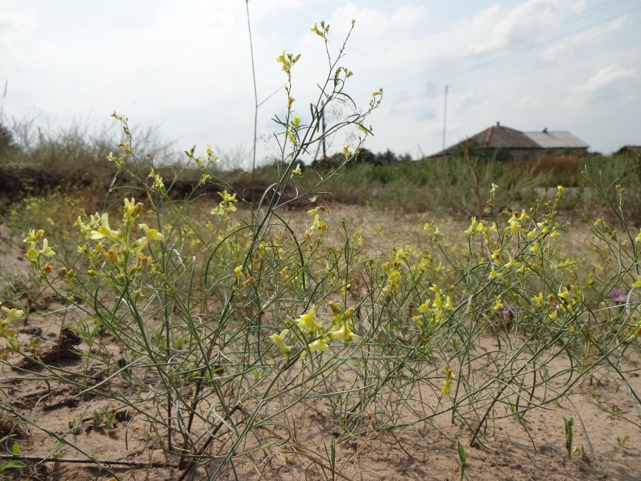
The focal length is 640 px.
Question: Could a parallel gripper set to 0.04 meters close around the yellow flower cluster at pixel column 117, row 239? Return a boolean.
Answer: false

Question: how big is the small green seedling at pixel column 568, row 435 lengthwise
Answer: around 0.039 meters

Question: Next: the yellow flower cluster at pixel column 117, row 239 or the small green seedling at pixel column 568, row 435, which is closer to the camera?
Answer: The yellow flower cluster.

